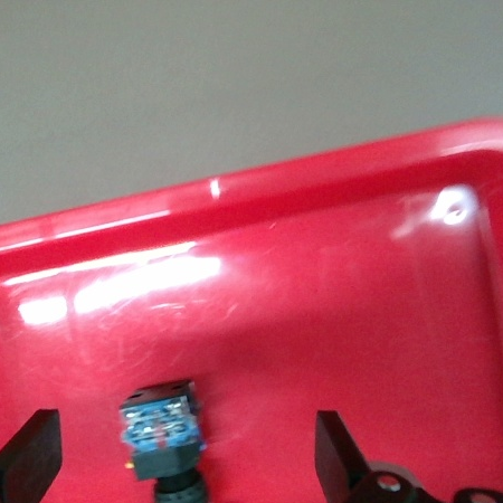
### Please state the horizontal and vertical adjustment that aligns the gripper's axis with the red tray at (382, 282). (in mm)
You'd move 96 mm right and 52 mm up.

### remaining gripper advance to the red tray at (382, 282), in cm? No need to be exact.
6 cm more.

